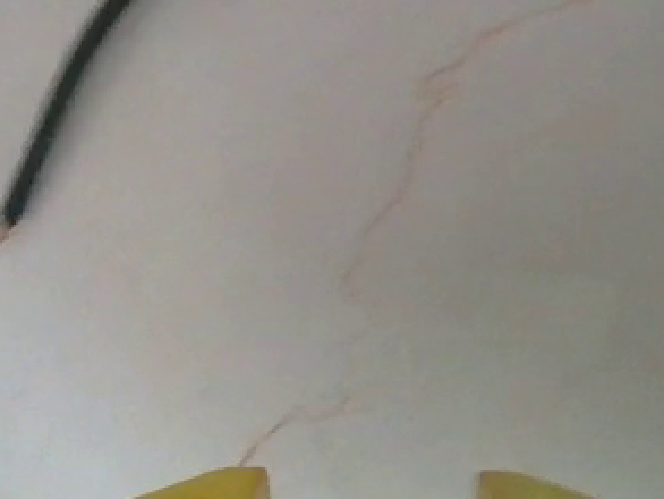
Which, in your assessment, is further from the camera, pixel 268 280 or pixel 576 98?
pixel 268 280

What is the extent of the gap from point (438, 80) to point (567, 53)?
0.051ft

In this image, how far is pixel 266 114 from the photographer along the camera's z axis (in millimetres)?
117

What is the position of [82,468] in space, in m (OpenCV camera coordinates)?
(-0.039, 0.034, 0.142)

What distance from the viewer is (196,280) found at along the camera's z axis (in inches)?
4.98

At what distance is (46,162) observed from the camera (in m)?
0.133

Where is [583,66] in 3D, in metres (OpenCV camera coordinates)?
(0.029, -0.021, 0.099)

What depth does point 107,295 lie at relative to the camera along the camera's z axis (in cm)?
13.3

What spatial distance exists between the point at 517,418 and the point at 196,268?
4.8cm

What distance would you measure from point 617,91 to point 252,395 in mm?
64

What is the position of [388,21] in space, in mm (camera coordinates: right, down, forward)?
(7, -28, 107)

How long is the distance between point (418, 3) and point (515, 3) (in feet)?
0.039

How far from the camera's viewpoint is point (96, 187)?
13.0cm

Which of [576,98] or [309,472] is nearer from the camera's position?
[576,98]

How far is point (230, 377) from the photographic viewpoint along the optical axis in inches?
5.02

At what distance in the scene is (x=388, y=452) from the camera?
12.0 cm

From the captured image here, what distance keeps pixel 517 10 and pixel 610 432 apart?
2.02 inches

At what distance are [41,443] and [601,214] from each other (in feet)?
0.311

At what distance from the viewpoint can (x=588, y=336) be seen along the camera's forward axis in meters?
0.106

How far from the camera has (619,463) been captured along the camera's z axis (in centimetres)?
10.7
